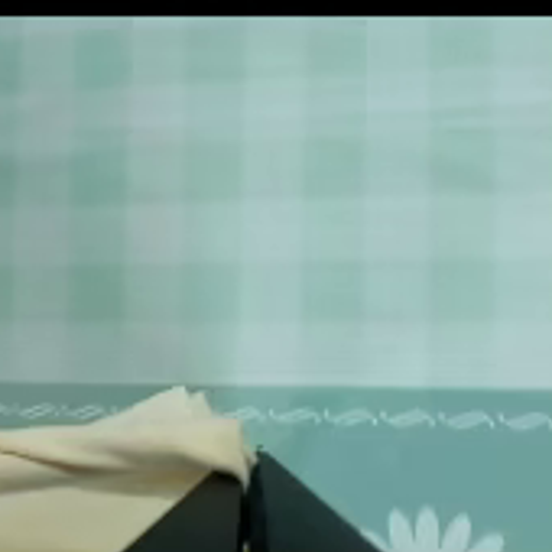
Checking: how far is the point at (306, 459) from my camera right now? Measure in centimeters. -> 46.5
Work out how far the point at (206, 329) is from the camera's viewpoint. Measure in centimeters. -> 48.3
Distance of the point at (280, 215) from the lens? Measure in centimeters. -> 48.8
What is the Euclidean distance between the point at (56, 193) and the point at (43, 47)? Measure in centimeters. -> 10.1
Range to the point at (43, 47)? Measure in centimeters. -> 51.5
